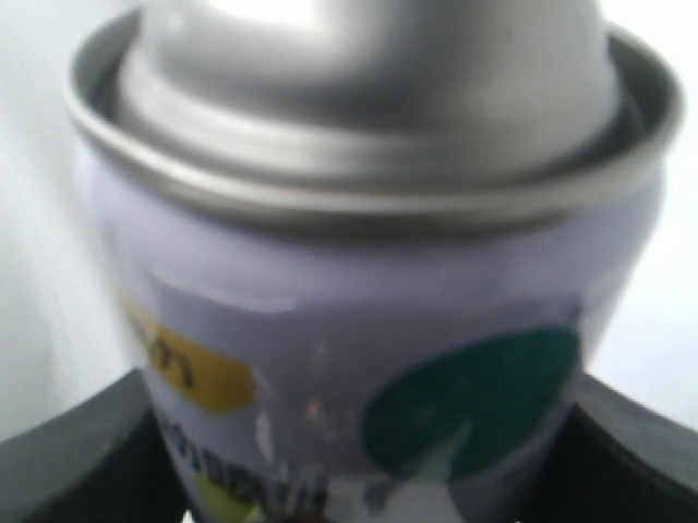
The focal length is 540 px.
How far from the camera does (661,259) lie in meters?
0.187

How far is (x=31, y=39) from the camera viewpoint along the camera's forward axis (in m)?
0.571

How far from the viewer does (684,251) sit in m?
0.180

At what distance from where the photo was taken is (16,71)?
0.578 metres

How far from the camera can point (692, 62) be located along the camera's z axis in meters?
0.194

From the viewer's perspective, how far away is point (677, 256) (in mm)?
182

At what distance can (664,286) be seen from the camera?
18.4 centimetres
